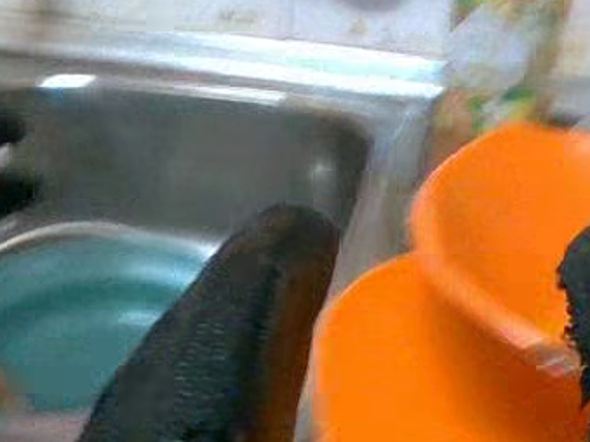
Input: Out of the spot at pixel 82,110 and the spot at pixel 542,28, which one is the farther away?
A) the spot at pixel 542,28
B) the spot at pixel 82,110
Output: B
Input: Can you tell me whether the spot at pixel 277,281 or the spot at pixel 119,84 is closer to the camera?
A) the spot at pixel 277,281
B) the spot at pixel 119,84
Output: A
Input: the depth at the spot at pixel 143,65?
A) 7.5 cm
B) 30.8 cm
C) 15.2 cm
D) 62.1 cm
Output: D
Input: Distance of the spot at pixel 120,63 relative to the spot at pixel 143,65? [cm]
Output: 2.0 cm.
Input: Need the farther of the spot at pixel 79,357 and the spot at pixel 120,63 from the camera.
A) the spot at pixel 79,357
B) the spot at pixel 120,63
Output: B
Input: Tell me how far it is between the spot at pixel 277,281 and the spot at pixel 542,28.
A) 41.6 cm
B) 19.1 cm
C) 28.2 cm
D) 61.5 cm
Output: A
